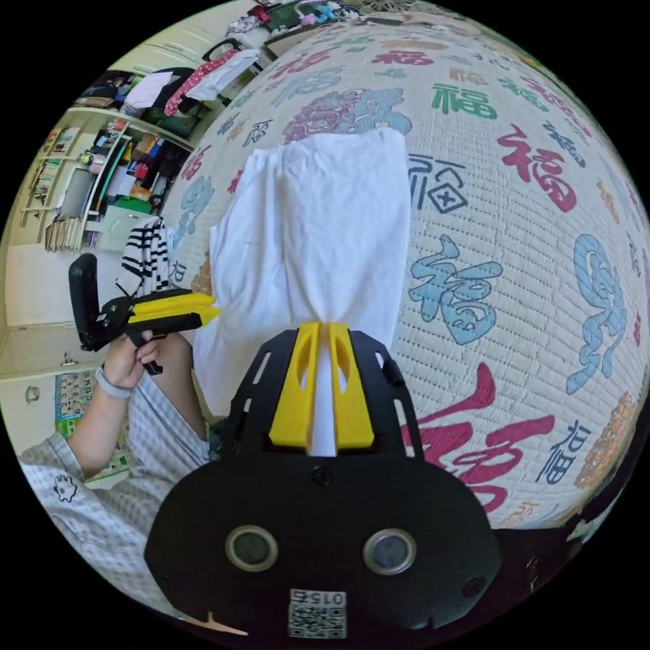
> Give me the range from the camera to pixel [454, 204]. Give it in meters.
about 0.131 m
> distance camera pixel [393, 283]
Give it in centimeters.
about 16.0 cm
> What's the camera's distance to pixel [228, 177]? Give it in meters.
about 0.252 m
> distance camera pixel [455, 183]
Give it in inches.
about 5.0 in
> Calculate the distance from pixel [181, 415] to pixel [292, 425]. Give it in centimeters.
about 42.0 cm
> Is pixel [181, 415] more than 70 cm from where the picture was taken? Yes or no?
no
